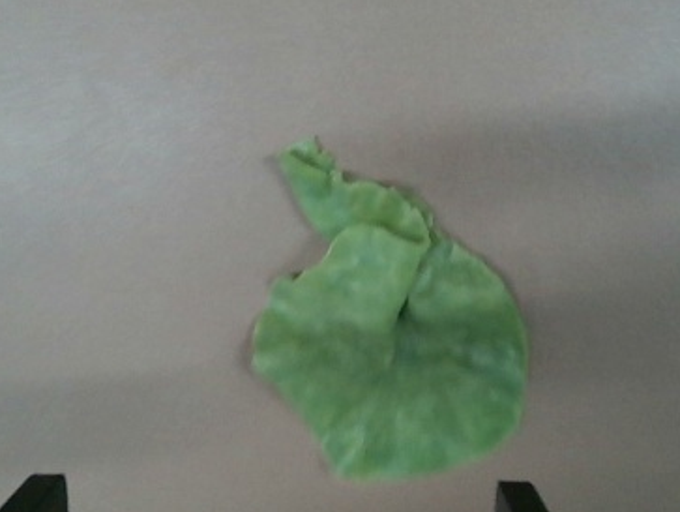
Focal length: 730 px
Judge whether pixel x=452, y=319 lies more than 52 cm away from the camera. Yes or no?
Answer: no
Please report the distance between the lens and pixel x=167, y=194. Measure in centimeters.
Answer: 29 cm
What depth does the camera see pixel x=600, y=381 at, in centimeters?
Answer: 31 cm
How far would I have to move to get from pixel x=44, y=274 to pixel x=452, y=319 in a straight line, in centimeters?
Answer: 17 cm
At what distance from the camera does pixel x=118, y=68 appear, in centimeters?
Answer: 29 cm
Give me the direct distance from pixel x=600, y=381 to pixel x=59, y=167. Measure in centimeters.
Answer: 24 cm
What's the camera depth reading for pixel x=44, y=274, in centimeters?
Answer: 30 cm
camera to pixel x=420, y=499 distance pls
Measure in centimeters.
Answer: 31 cm
